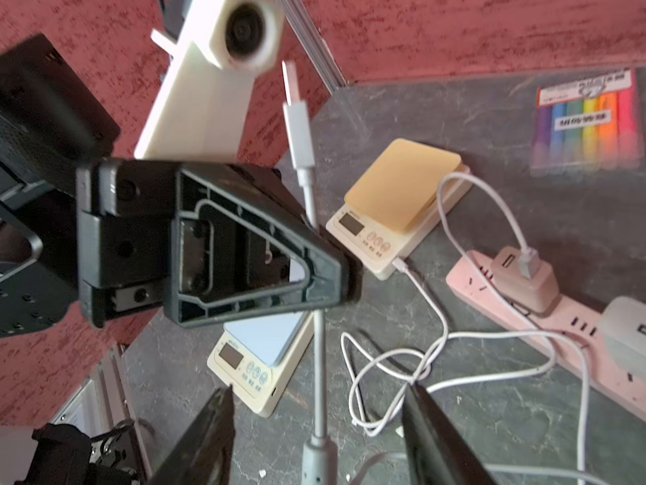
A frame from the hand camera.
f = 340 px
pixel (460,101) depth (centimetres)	54.4
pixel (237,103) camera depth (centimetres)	16.3
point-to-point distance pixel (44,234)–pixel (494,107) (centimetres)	53.9
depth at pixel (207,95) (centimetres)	14.9
